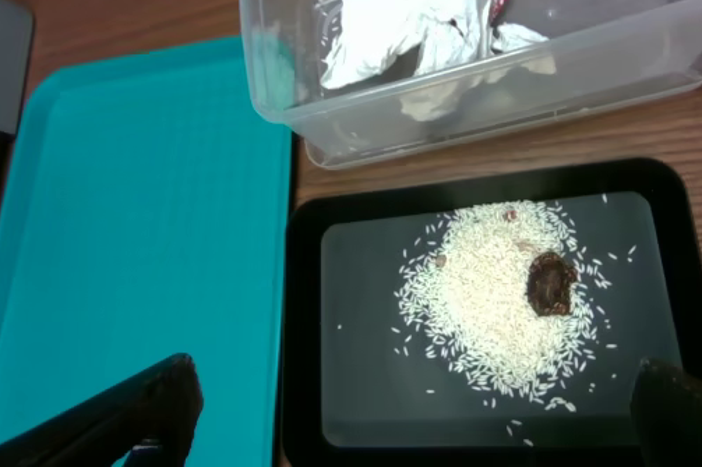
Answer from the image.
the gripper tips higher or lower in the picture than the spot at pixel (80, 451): higher
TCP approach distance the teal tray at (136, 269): 10.7 in
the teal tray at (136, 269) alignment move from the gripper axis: 9.8 in left; 5.5 in down
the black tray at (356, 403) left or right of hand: left
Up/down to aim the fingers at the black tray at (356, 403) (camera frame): down
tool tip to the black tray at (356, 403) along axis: 6.7 in
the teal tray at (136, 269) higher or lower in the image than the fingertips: higher
